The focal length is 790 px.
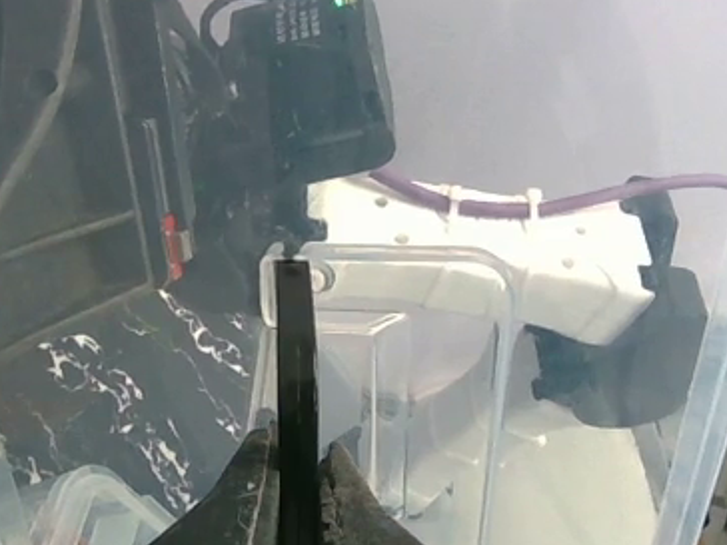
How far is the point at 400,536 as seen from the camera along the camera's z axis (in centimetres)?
9.0

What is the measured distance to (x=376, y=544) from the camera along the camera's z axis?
86 millimetres

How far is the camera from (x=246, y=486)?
10.5 centimetres

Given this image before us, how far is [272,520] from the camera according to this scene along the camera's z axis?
93mm

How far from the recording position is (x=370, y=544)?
0.282ft
